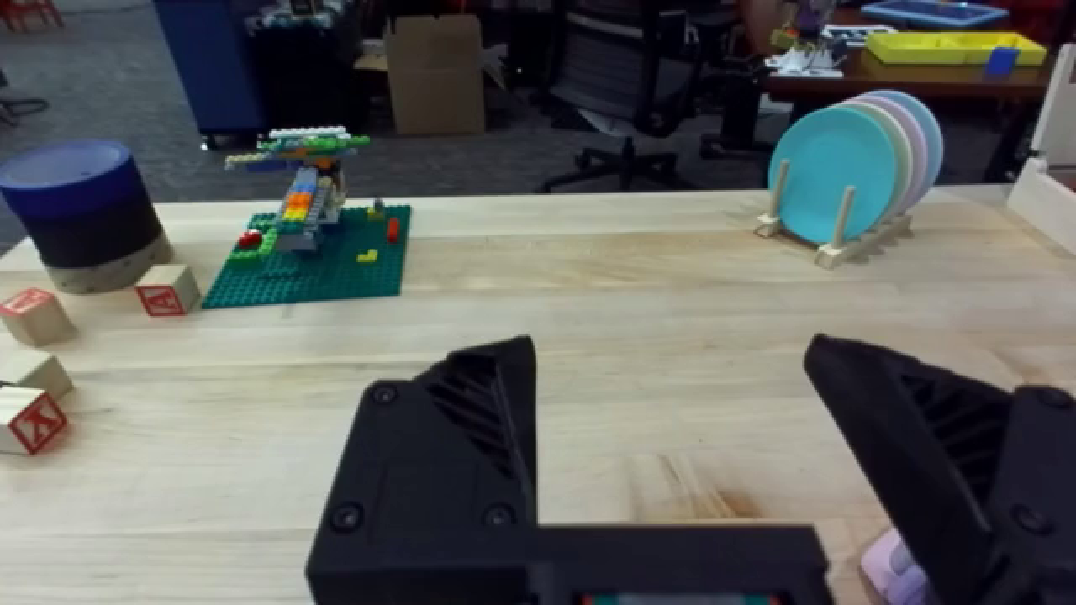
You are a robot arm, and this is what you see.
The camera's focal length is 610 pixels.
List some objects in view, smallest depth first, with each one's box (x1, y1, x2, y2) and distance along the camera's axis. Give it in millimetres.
- light purple object: [861, 529, 928, 605]; 289 mm
- wooden letter block: [0, 350, 72, 402]; 403 mm
- wooden letter block: [0, 287, 74, 346]; 460 mm
- colorful lego model: [202, 126, 410, 309]; 476 mm
- wooden letter block: [136, 264, 200, 316]; 484 mm
- blue and black container: [0, 139, 171, 294]; 487 mm
- light purple object: [856, 94, 931, 215]; 512 mm
- teal plate: [768, 106, 898, 244]; 526 mm
- green lego baseplate: [202, 205, 410, 309]; 540 mm
- yellow tray: [866, 32, 1046, 66]; 1363 mm
- black office chair: [538, 0, 701, 193]; 2142 mm
- cardboard box: [385, 15, 486, 134]; 3039 mm

